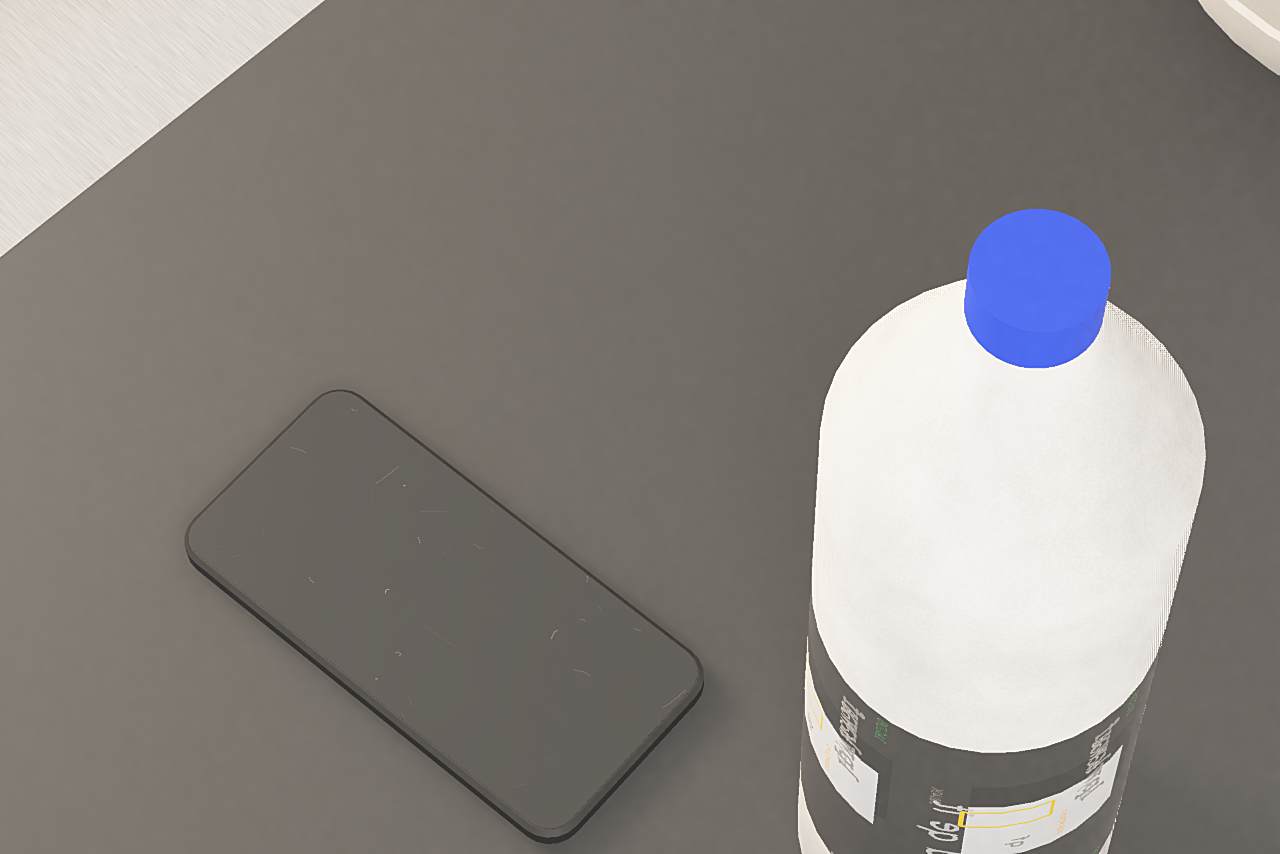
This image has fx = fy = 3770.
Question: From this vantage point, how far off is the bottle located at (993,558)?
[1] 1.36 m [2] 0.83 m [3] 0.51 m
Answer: [2]

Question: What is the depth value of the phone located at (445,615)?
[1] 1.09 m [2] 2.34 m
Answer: [1]

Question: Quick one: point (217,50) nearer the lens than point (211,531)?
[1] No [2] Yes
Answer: [1]

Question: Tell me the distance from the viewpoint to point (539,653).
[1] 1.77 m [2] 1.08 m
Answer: [2]

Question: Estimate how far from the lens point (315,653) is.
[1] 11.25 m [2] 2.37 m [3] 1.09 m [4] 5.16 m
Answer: [3]

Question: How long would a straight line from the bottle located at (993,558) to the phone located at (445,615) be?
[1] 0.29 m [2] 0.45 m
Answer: [1]

